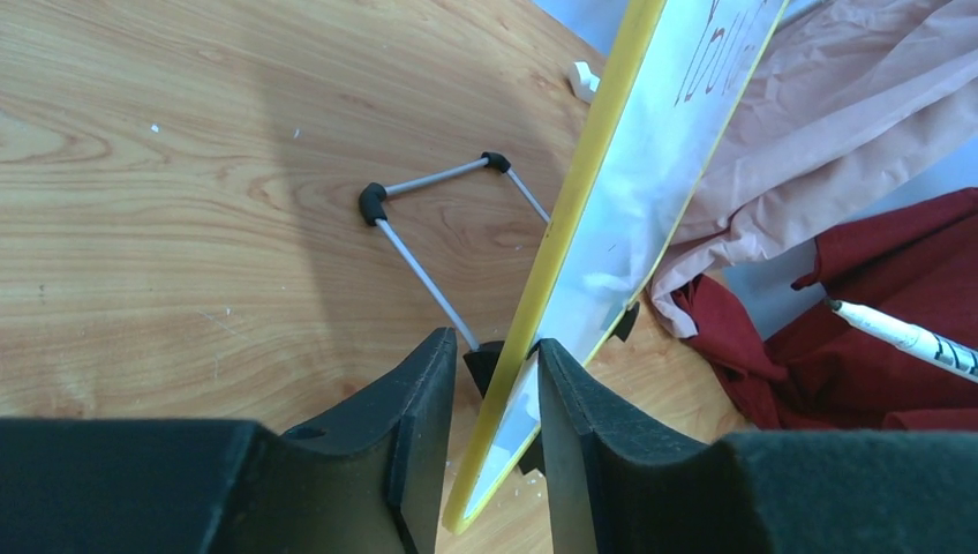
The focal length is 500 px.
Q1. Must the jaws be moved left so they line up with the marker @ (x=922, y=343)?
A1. no

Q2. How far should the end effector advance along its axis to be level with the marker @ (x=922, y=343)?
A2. The gripper's remaining advance to be level with the marker @ (x=922, y=343) is 15 millimetres.

